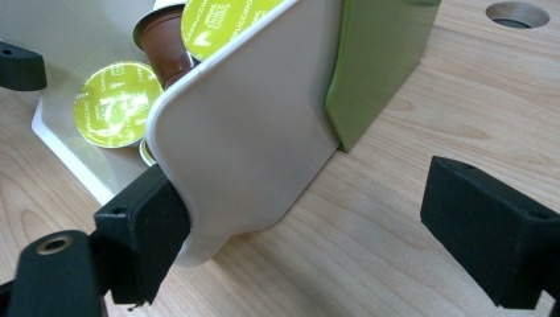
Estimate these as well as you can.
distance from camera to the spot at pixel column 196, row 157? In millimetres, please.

77 mm.

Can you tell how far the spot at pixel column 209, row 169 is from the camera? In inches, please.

3.3 in.

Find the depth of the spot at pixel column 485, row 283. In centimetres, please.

6.9 cm.

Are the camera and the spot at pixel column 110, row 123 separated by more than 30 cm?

No.

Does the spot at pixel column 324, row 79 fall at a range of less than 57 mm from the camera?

No.

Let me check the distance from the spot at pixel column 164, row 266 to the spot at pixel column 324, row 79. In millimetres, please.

92 mm.

